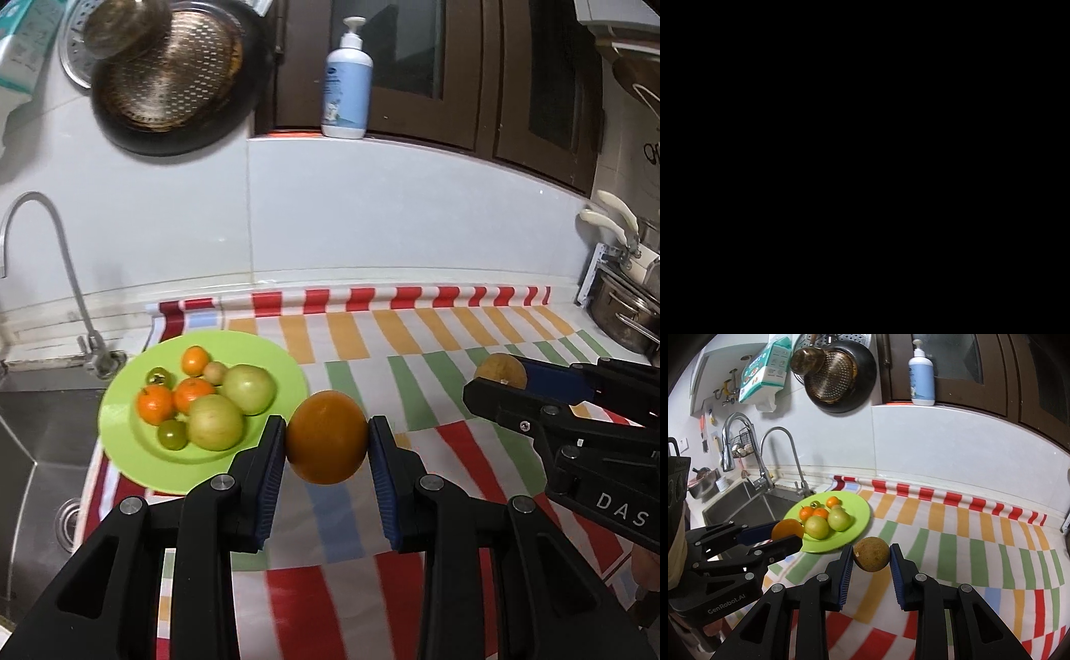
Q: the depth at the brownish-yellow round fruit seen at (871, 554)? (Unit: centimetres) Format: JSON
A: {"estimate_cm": 10.4}
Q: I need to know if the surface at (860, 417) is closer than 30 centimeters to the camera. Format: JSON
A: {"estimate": false}
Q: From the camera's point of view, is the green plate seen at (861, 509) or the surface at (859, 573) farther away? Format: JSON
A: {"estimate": "green plate seen at (861, 509)"}
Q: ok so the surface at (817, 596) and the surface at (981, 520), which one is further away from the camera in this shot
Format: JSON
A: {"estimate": "surface at (981, 520)"}
